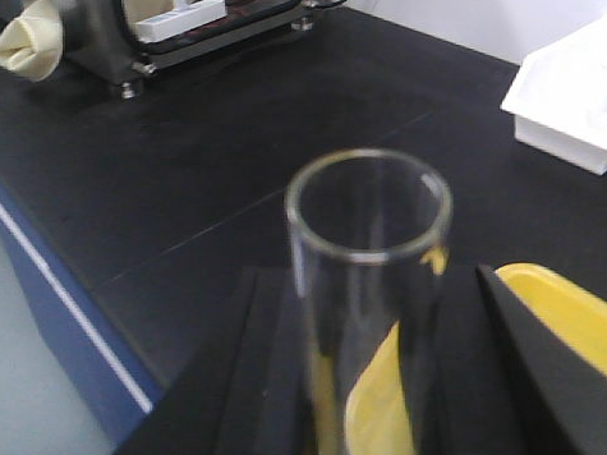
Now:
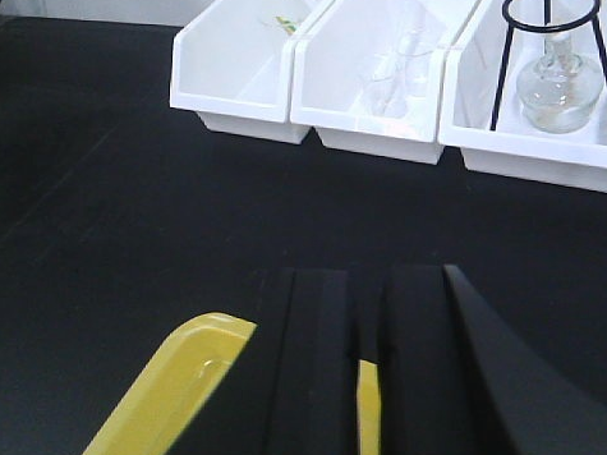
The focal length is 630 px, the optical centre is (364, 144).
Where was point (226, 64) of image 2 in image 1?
[550, 92]
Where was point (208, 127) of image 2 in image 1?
[516, 135]
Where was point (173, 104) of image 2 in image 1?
[504, 105]
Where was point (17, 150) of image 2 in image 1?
[349, 101]
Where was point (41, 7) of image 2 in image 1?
[371, 5]
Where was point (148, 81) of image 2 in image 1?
[460, 86]
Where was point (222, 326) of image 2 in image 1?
[547, 278]
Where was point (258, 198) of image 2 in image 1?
[562, 202]
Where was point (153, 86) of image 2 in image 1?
[464, 91]
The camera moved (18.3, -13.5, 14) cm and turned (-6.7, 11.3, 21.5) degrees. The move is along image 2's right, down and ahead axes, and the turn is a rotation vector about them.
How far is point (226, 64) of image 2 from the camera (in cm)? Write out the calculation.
In image 1: (550, 92)
Lens distortion: small
Corrected for the turn = (550, 92) rotated by (6.7, -11.3, -21.5) degrees = (381, -20)
Disparity in x = 381 - 226 = 155 px
Pixels from centre = 381 - 364 = 17 px
Depth = (focal length · move right - pixels from centre · move ahead) / disparity = (630 · 18.3 - 17 · 14) / 155 = (11529 - 238) / 155 = 11291 / 155 = 72.8 cm
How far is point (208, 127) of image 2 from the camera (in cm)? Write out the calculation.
In image 1: (516, 135)
Lens distortion: small
Corrected for the turn = (516, 135) rotated by (6.7, -11.3, -21.5) degrees = (365, 32)
Disparity in x = 365 - 208 = 157 px
Pixels from centre = 365 - 364 = 1 px
Depth = (focal length · move right - pixels from centre · move ahead) / disparity = (630 · 18.3 - 1 · 14) / 157 = (11529 - 14) / 157 = 11515 / 157 = 73.3 cm
